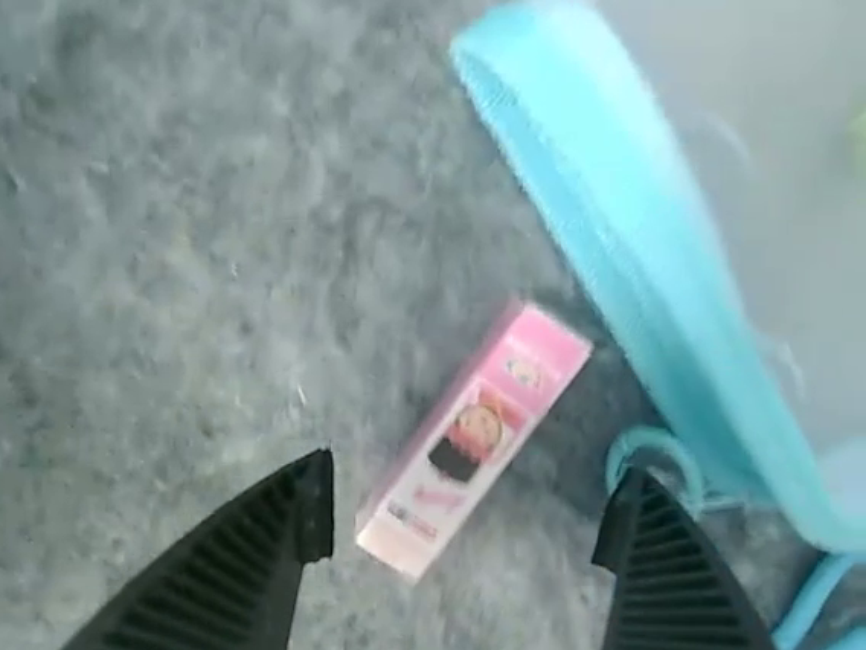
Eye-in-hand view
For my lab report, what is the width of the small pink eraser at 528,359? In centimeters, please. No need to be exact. 2
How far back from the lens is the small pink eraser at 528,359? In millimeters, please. 135
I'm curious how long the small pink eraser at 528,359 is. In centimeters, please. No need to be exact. 6
